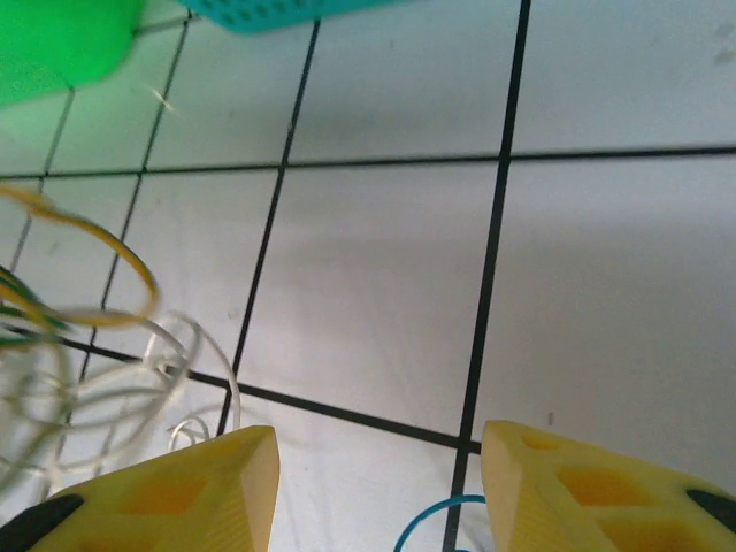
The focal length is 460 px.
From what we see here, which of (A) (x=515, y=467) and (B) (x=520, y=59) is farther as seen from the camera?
(B) (x=520, y=59)

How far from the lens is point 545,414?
0.14 meters

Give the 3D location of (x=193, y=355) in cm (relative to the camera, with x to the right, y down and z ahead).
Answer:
(-7.8, 3.4, 20.4)

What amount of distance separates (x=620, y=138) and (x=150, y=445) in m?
0.22

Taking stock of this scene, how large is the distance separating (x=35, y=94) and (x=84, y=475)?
0.877ft

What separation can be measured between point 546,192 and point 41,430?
26.2 cm

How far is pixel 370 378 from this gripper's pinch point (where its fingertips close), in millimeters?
72

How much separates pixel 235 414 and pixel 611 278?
0.485 ft

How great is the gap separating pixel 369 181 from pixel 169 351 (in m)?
0.12

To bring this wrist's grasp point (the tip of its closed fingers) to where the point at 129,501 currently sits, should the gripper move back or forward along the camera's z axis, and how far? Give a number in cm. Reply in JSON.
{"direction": "back", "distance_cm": 2.8}

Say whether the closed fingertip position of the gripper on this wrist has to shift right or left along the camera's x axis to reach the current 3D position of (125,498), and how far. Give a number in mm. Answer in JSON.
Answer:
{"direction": "left", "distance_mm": 37}

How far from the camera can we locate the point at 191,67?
0.26 metres

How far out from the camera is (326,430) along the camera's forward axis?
0.17 metres

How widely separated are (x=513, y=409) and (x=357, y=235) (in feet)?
0.28

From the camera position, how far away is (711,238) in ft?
0.43

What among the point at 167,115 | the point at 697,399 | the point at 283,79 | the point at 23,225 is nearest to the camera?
the point at 697,399

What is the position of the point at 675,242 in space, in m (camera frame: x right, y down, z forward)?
(0.091, -0.011, 0.133)

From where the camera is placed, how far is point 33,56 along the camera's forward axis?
259mm

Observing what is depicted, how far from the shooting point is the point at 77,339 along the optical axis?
243 mm

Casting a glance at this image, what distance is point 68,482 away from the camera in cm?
21.8

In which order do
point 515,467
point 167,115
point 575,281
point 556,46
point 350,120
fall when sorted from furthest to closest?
point 167,115 > point 350,120 > point 556,46 > point 575,281 > point 515,467

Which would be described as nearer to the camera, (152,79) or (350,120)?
(350,120)

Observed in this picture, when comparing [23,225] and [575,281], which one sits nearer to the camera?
[575,281]

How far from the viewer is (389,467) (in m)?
0.15

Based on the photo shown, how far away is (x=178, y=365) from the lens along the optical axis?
20.5cm

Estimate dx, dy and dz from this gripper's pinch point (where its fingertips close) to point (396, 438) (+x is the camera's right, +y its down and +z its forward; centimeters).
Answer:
(0.8, 2.0, 6.2)

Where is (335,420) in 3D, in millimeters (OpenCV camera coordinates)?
(-12, 51, 166)
